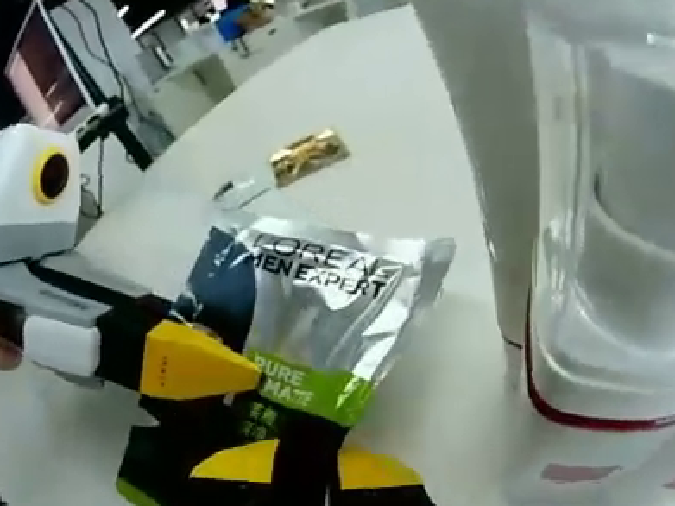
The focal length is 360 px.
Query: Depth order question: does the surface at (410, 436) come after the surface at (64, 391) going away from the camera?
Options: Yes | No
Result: No
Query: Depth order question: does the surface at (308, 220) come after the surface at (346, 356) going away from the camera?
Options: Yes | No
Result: Yes
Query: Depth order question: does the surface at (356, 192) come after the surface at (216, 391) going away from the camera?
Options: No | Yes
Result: Yes
